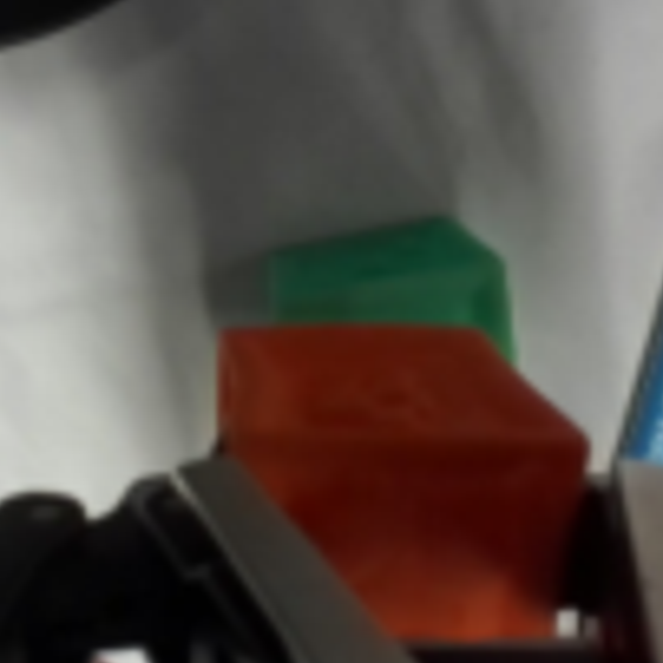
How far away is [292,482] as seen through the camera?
0.389ft

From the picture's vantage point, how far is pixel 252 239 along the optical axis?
234 mm

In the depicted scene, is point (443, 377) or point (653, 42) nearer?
point (443, 377)

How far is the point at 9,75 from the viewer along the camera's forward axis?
21.2 centimetres

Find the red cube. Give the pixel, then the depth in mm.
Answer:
[397, 469], 120 mm

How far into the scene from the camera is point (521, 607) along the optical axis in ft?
0.415

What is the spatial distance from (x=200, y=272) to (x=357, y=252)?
4.8 cm

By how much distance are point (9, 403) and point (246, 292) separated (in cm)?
8.4

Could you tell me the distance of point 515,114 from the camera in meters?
0.233

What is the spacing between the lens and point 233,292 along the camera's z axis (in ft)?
0.782

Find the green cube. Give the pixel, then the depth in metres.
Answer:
(377,285), 0.197 metres

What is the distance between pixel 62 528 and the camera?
100mm

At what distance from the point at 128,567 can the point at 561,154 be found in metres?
0.182

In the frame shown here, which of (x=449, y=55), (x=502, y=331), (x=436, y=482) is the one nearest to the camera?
(x=436, y=482)

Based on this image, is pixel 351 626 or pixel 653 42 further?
pixel 653 42

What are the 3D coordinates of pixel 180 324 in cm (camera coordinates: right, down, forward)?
(-4.7, -0.2, 24.0)

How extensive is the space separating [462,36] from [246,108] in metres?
0.062

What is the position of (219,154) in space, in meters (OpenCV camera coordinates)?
(-0.032, -0.051, 0.226)

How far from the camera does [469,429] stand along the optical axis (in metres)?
0.123
